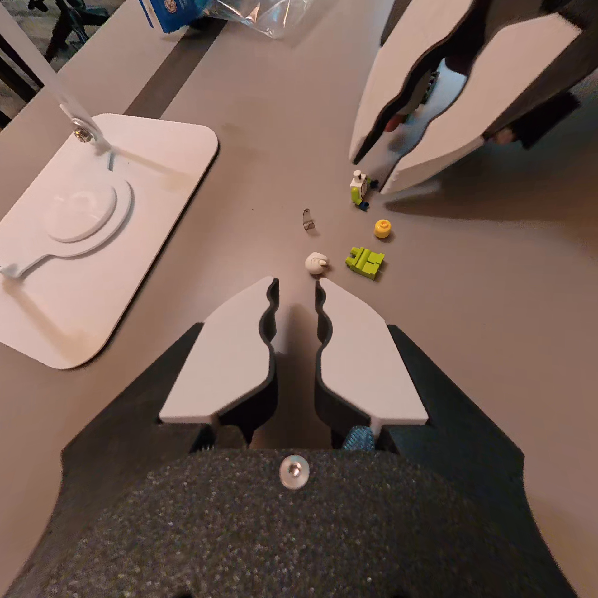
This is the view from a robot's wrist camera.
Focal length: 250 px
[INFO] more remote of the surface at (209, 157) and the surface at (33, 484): the surface at (209, 157)
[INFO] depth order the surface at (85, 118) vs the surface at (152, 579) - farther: the surface at (85, 118)
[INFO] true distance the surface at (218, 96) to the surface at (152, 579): 12.8 in
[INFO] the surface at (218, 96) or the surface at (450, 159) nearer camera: the surface at (450, 159)
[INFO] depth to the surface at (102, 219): 7.8 in
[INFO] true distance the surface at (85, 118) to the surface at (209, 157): 4.2 in
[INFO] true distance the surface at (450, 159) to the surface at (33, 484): 11.9 in
